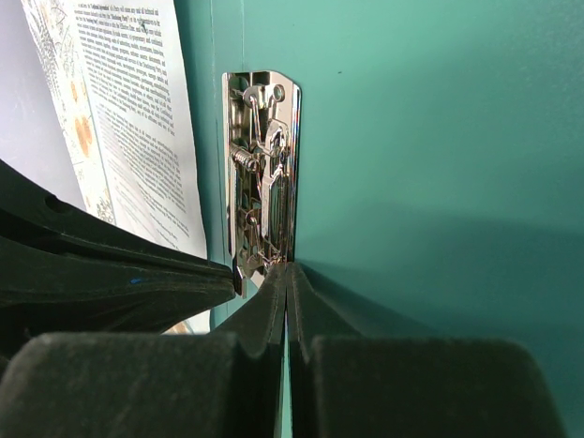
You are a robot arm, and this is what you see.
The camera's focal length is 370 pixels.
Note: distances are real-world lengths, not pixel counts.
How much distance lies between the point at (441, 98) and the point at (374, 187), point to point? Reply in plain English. distance from the point at (441, 98) to the point at (374, 187) is roughly 2.9 cm
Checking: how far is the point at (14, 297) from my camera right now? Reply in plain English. The point at (14, 297) sits 11.1 cm from the camera.
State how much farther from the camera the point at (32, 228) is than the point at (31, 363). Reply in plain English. The depth of the point at (32, 228) minus the depth of the point at (31, 363) comes out to 9.2 cm.
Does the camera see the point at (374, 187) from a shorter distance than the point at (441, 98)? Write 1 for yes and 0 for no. 0
